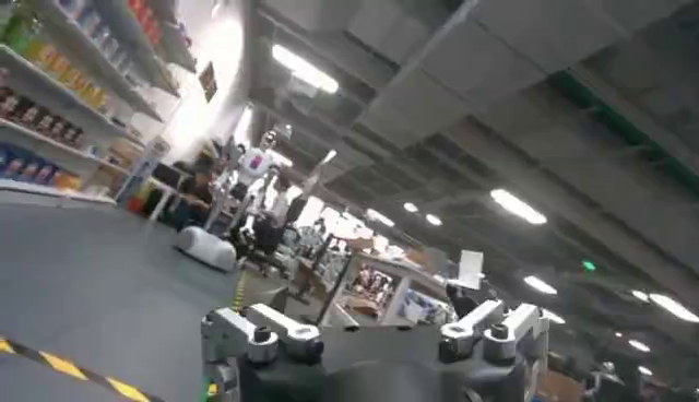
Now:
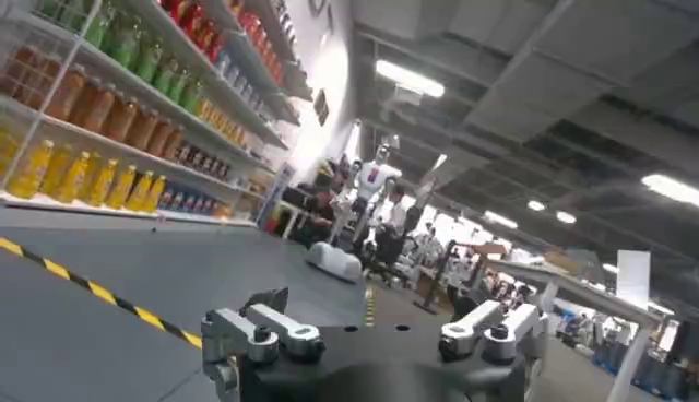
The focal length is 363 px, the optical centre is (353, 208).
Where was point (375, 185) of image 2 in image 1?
[257, 171]
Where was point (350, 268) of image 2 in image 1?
[222, 255]
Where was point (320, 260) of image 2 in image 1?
[190, 246]
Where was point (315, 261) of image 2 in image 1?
[183, 247]
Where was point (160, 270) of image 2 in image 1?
out of view
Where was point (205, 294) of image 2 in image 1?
[20, 278]
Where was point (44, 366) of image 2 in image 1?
out of view
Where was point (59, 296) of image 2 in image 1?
out of view
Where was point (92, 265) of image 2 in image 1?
out of view
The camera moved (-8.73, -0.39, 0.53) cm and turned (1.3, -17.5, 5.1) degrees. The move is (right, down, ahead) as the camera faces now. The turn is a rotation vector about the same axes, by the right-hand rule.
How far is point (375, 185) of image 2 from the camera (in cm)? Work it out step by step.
Match in image 1: (257, 171)
Lens distortion: small
With the camera's turn undone = (257, 171) rotated by (-1.3, 17.5, -5.1) degrees = (368, 184)
Shift in x = 368 - 375 = -7 px, too small to triangulate
Depth ≈ 434.1 cm
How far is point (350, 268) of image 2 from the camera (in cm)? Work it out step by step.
Match in image 1: (222, 255)
Lens distortion: small
With the camera's turn undone = (222, 255) rotated by (-1.3, 17.5, -5.1) degrees = (342, 267)
Shift in x = 342 - 350 = -8 px, too small to triangulate
Depth ≈ 438.1 cm
